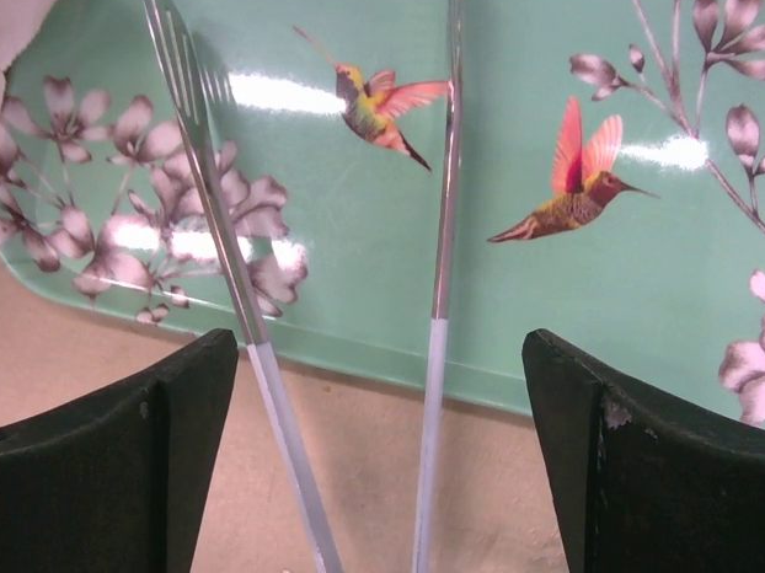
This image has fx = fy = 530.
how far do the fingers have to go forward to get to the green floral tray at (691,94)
4.5 inches

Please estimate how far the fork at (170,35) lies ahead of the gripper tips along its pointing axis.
5.7 inches

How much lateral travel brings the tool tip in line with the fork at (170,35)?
3.6 inches to the left

